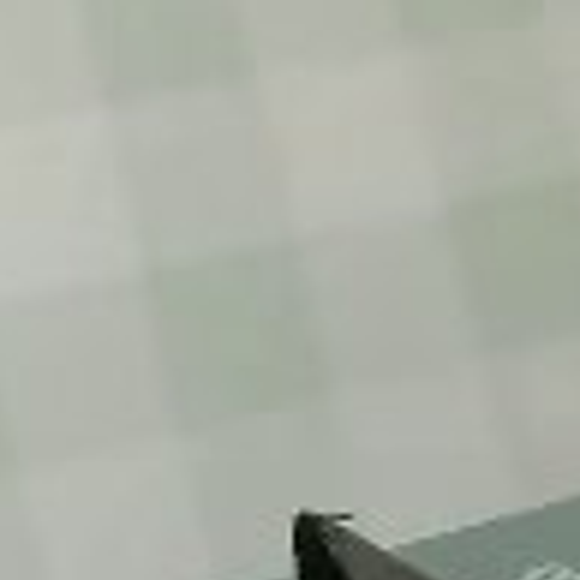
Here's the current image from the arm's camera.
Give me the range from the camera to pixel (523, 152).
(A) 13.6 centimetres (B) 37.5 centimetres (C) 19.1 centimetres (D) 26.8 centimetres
B
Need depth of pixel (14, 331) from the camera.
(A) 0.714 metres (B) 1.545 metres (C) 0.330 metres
C
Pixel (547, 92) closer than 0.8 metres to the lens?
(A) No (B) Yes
B
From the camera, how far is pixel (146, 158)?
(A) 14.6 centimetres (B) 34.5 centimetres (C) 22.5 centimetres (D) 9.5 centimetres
B
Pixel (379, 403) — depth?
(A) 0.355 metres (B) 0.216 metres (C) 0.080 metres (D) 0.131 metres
A
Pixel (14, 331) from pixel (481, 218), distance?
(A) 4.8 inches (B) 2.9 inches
A
